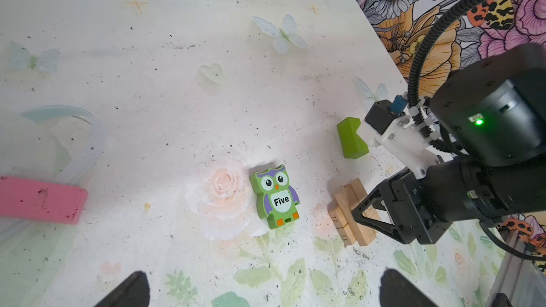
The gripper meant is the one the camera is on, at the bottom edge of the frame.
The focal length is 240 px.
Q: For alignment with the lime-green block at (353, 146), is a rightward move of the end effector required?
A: yes
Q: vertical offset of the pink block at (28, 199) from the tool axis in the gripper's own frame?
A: down 3.7 cm
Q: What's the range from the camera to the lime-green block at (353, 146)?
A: 39.5 cm
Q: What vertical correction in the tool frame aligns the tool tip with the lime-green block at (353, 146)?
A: down 8.5 cm
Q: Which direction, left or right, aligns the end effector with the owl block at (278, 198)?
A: right
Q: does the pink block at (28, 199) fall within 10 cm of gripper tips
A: no
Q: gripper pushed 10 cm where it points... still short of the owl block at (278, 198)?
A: yes
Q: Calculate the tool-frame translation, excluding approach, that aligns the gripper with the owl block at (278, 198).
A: right 1.8 cm, down 9.9 cm
